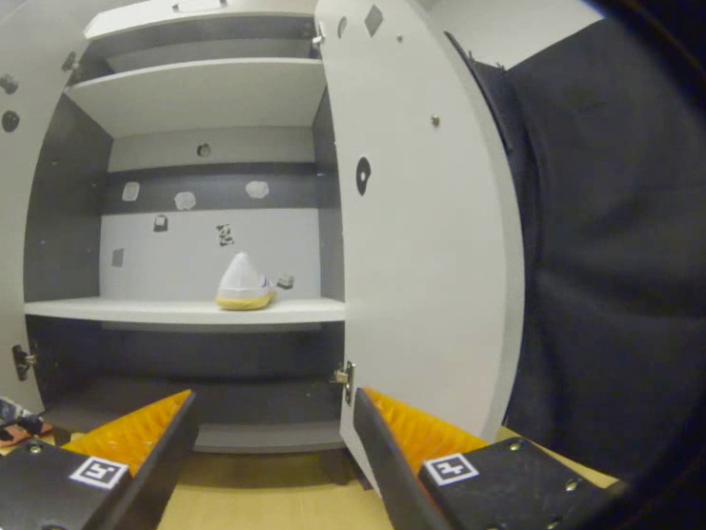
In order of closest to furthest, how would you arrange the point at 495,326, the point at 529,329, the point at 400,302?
the point at 495,326 → the point at 400,302 → the point at 529,329

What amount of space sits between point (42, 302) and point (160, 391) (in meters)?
0.271

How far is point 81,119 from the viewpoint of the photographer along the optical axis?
36.1cm

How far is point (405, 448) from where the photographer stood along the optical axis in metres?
0.091

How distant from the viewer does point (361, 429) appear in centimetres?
13.0

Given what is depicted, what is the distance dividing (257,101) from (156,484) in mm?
672

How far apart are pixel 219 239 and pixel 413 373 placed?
20.76 inches

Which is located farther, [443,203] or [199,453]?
[199,453]

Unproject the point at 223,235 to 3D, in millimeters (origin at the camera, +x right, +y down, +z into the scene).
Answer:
(-270, -71, 596)

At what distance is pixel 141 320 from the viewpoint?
11.16 inches

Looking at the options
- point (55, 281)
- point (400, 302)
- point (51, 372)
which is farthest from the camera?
point (55, 281)

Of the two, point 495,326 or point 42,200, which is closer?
point 495,326

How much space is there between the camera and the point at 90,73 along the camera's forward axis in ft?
1.054

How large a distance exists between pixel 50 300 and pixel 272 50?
74.7 centimetres

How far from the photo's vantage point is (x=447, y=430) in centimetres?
10.2

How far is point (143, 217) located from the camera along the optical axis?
1.771 feet

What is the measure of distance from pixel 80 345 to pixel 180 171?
18.74 inches

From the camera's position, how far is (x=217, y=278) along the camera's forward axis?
58.9 cm

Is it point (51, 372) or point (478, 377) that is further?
point (51, 372)

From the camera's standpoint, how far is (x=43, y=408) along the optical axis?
0.215 metres

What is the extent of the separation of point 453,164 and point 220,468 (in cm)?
54.6

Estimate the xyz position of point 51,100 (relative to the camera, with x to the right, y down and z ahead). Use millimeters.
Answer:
(-461, -328, 237)

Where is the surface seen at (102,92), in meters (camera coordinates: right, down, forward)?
(-0.440, -0.389, 0.340)
